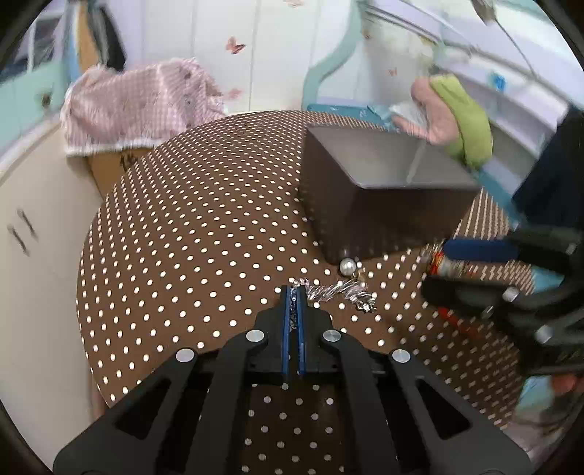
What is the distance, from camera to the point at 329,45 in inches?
43.75

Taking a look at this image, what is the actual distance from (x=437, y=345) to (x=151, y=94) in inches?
37.01

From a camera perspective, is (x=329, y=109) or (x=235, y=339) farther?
(x=329, y=109)

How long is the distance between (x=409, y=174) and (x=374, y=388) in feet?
0.41

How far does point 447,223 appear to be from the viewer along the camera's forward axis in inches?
6.44

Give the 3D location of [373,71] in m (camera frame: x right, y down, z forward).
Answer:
(0.623, -1.249, 1.291)

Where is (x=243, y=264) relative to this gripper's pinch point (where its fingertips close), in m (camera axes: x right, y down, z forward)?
(-0.032, -0.015, 0.014)

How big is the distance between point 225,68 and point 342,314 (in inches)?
61.09

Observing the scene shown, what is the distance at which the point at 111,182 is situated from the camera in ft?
2.48

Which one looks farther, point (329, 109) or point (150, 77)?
point (329, 109)

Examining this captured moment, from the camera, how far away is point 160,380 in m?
0.05

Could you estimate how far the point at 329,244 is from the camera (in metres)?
0.15

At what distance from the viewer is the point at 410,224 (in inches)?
5.74

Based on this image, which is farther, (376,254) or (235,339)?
(376,254)

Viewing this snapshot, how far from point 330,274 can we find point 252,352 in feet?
0.28

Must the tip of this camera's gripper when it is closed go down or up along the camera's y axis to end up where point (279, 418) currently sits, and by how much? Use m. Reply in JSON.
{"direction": "down", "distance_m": 0.053}

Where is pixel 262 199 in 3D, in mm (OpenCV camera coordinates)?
(-26, -31, 193)

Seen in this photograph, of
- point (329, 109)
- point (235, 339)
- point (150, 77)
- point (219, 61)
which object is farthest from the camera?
point (329, 109)

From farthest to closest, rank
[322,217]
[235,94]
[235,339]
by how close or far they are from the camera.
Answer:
[235,94]
[322,217]
[235,339]

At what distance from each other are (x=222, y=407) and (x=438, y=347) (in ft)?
0.44

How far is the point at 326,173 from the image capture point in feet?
0.46

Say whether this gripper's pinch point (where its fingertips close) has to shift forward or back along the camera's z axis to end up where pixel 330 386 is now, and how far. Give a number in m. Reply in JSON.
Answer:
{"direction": "back", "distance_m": 0.036}

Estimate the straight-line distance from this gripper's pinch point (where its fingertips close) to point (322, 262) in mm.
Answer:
33

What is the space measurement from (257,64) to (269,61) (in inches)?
3.14

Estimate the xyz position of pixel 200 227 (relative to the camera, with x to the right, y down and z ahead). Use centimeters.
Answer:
(-7.1, -0.6, 16.5)

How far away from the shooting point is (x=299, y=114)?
38.6 centimetres

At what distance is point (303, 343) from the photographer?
0.07 m
